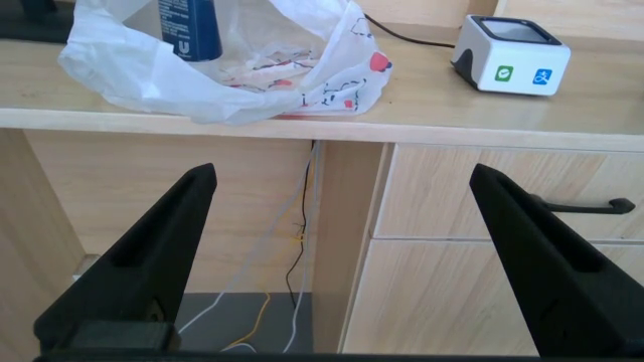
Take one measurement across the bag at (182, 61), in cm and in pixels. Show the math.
Physical size ≈ 29.2 cm
Edge pixels: (58, 61), (390, 61)
Size in the image = 390 - 58 = 332 px
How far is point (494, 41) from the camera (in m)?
0.367
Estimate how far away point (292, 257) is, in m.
1.110
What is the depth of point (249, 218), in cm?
99.7
